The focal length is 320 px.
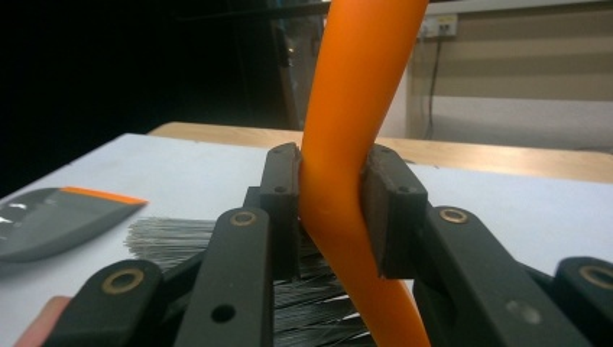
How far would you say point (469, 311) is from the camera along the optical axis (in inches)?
2.00

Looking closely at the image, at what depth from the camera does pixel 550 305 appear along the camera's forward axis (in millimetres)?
47

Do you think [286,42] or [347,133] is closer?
[347,133]

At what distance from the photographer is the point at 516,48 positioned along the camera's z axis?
1202mm

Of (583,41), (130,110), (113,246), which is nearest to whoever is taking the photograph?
(113,246)

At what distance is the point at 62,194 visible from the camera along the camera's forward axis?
455 millimetres

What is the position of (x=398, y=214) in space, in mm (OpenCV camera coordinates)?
(22, 10, 75)

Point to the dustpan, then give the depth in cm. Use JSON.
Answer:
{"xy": [57, 217], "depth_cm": 41.2}

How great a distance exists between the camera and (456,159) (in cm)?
41.9

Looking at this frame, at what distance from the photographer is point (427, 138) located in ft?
5.231

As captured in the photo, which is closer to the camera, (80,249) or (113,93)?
(80,249)

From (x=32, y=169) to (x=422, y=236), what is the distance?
132.3 centimetres

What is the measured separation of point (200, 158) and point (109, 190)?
13.7 cm

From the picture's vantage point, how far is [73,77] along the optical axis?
1.104 metres

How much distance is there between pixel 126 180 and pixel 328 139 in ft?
1.584

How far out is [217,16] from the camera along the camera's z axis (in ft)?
4.398

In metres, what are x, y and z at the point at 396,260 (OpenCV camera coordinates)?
(0.023, 0.022, 0.080)
